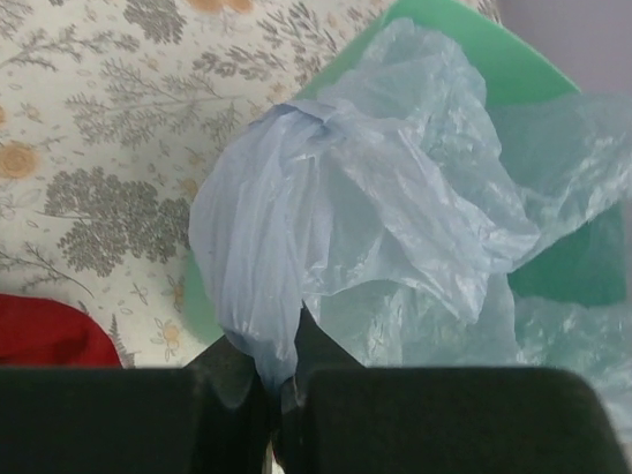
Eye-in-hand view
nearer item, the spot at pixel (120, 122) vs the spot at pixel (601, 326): spot at pixel (601, 326)
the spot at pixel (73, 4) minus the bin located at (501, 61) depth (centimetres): 10
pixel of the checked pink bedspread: Checked pink bedspread not visible.
